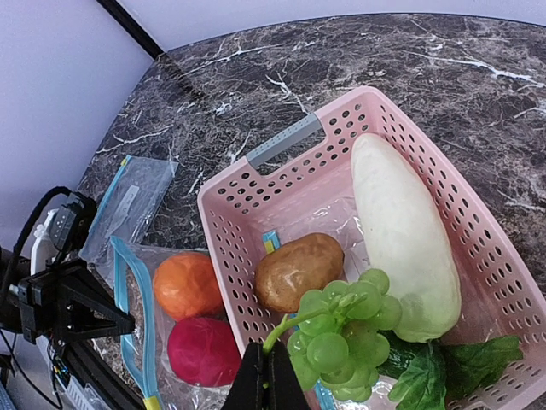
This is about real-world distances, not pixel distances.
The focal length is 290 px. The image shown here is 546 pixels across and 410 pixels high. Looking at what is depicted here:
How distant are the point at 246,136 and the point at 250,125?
20 mm

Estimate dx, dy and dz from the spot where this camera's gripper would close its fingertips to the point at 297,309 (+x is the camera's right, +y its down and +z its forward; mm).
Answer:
(26, 35, 140)

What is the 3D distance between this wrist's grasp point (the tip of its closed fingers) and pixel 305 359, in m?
0.04

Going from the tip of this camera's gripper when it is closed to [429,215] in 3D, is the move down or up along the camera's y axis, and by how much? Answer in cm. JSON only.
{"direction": "up", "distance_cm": 4.5}

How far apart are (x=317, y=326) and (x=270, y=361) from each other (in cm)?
5.1

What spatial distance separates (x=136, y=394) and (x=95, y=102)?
713 millimetres

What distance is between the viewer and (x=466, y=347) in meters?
0.15

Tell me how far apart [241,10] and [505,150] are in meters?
0.58

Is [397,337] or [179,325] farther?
[179,325]

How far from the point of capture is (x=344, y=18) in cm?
45.3

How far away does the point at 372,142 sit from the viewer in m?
0.26

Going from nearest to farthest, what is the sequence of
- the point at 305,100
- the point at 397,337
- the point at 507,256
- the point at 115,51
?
the point at 507,256 → the point at 397,337 → the point at 305,100 → the point at 115,51

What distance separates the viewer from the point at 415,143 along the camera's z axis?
0.22 metres

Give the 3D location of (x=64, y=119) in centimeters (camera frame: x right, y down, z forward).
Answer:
(-52.0, -22.3, 61.1)

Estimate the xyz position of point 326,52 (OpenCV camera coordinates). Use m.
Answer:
(0.100, -0.251, 0.429)

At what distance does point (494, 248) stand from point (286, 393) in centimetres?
19.2

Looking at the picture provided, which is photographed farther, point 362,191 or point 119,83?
point 119,83

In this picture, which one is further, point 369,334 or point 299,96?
point 299,96

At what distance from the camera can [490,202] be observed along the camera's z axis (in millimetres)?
234

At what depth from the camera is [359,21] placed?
431 millimetres

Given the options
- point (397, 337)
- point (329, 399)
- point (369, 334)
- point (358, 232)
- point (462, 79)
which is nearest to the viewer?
point (369, 334)

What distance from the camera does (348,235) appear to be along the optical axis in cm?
28.3

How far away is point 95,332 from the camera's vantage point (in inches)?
8.90

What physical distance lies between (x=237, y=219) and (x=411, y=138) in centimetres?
20.4

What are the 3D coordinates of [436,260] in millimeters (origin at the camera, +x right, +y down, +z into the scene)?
(116, 37, 172)

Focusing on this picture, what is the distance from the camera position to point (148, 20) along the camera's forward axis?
0.67 m

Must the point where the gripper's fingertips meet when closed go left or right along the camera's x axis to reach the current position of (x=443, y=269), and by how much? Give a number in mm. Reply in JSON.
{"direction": "right", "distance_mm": 119}
